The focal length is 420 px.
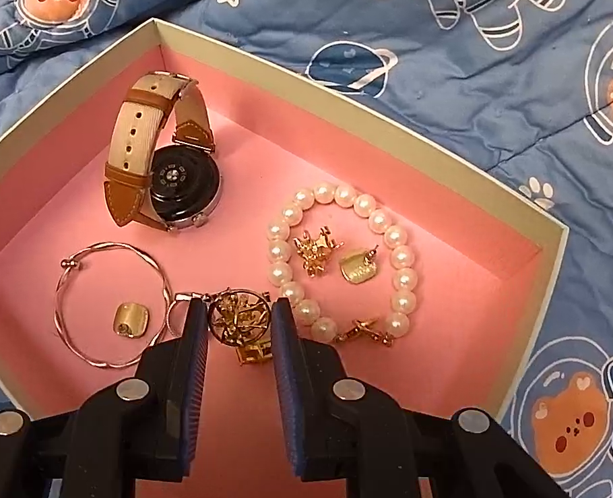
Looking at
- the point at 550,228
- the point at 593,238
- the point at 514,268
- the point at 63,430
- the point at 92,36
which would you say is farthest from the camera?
the point at 92,36

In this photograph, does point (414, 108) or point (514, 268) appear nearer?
point (514, 268)

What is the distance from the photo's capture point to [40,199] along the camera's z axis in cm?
16.2

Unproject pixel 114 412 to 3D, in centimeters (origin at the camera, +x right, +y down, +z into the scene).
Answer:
(-3.6, 3.3, 7.0)

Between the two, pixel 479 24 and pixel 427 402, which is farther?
pixel 479 24

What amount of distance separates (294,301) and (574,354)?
0.427ft

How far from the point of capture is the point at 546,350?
0.509 ft

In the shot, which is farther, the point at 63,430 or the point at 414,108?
the point at 414,108

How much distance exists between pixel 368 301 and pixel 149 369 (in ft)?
0.312

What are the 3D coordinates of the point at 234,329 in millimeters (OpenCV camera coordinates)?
(-23, 27, 134)

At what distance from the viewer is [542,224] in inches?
5.17

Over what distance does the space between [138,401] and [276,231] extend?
0.102m

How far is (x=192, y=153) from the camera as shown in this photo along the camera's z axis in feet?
0.571

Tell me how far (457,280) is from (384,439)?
110 mm

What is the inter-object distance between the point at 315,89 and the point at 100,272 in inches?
4.53

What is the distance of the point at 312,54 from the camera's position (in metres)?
0.210

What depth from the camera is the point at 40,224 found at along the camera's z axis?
0.163m

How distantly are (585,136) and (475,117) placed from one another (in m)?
0.062

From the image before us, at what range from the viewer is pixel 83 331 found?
0.147 metres

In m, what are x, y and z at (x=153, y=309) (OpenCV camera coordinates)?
(-0.059, 0.025, 0.154)

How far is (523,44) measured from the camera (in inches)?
6.48

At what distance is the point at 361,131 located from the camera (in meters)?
0.152

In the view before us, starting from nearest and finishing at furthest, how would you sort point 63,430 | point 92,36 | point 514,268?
point 63,430 < point 514,268 < point 92,36
